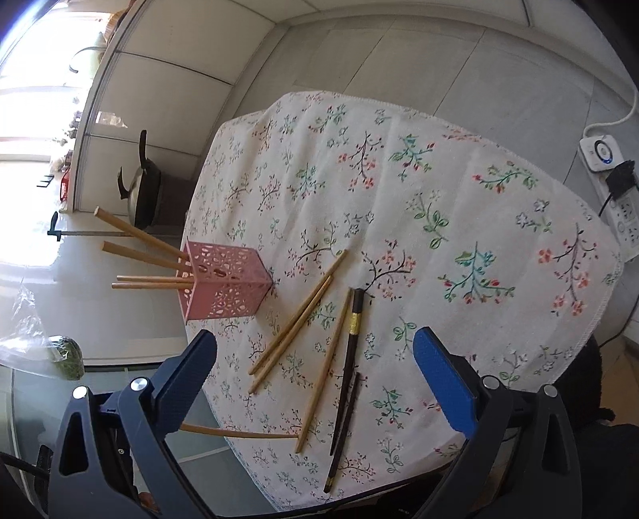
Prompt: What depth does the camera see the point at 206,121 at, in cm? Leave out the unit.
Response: 97.8

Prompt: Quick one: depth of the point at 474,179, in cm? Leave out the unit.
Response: 14.7

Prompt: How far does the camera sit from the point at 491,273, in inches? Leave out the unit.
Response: 5.5

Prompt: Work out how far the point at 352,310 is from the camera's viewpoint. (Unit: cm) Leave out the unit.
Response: 21.4

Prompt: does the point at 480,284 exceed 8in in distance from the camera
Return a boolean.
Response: False

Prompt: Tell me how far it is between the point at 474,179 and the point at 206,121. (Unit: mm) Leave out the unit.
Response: 1241

